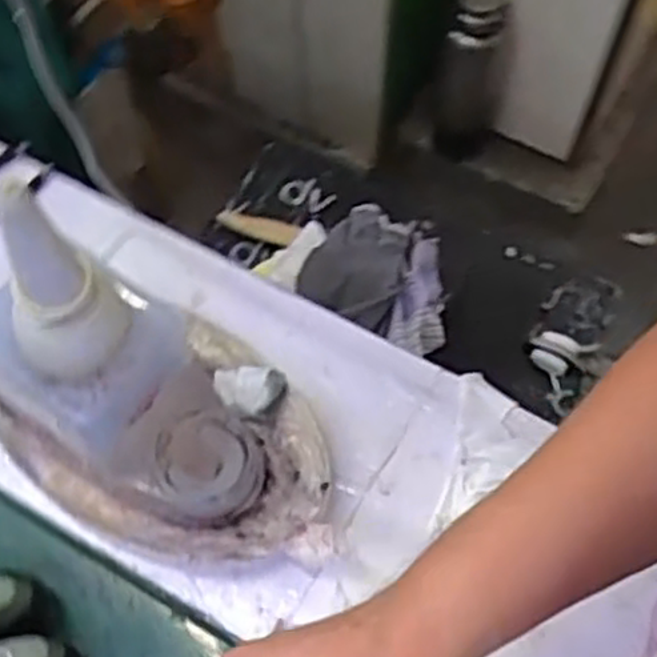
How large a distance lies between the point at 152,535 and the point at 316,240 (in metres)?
0.35

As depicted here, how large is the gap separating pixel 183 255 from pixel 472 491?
300 millimetres

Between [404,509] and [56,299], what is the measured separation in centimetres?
28.6

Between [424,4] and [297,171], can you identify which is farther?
[424,4]

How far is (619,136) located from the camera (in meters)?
1.62

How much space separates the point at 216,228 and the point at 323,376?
0.896 feet

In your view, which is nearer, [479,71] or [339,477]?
[339,477]

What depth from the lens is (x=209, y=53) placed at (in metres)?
1.67

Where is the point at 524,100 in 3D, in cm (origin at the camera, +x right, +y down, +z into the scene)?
(30.7, -35.4, 152.9)

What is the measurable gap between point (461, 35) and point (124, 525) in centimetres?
101.4

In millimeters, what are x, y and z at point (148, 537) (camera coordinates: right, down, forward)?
(-127, 148, 632)

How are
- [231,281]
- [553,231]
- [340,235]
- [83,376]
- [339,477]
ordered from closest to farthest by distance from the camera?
[83,376], [339,477], [231,281], [340,235], [553,231]

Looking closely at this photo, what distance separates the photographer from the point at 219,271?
2.456 ft

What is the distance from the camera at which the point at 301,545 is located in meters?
0.61

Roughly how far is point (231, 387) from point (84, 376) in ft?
0.41

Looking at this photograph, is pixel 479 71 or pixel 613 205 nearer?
pixel 479 71

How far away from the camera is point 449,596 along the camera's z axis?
14.76 inches

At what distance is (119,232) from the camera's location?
0.76 meters

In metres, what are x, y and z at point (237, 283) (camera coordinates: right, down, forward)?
(-0.073, -0.035, 0.745)

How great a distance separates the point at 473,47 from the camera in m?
1.43

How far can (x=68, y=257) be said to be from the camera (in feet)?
1.67

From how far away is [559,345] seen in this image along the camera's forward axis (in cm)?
82.6

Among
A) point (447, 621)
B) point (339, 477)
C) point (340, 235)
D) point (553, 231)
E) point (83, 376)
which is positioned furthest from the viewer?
point (553, 231)
